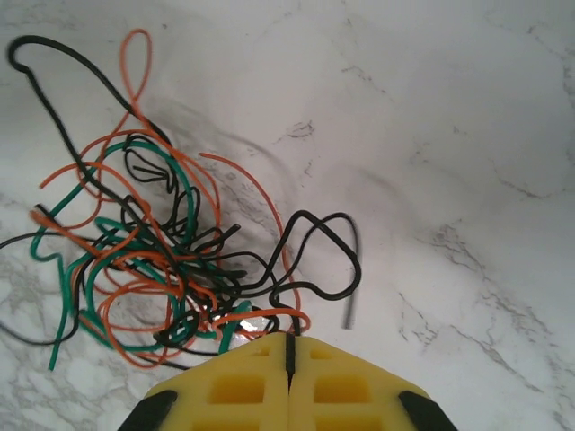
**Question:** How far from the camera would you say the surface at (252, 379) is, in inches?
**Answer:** 2.8 in

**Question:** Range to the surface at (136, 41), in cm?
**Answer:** 19.8 cm

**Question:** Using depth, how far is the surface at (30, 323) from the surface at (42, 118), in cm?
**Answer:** 13.0 cm

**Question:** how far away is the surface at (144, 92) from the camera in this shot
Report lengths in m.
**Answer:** 0.198 m

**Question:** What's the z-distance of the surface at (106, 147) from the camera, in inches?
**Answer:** 8.0 in

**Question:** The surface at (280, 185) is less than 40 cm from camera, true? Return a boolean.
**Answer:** True

